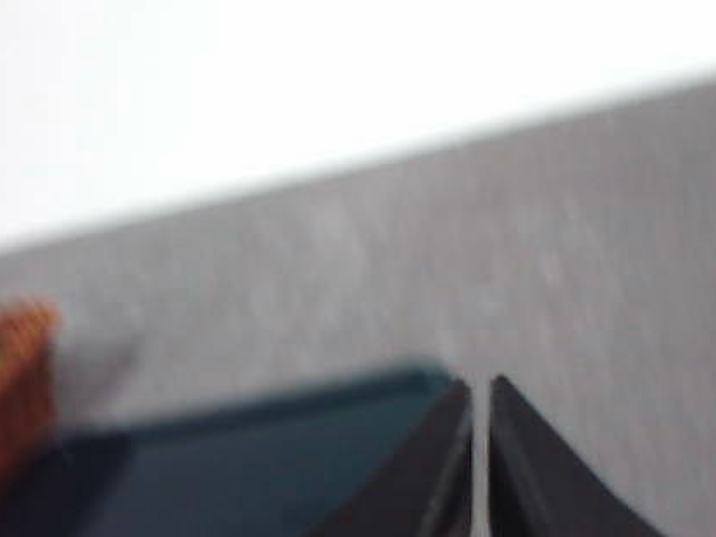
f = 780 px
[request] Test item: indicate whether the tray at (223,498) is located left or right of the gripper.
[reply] Relative to the gripper, the tray at (223,498) is on the left.
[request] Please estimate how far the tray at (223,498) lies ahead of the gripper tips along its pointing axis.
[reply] In the gripper's forward direction, the gap from the tips to the tray at (223,498) measures 8.0 in.
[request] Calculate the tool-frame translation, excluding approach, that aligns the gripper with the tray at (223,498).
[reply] Aligning the claw with the tray at (223,498) in the tool frame takes 4.9 in to the left and 7.7 in down.
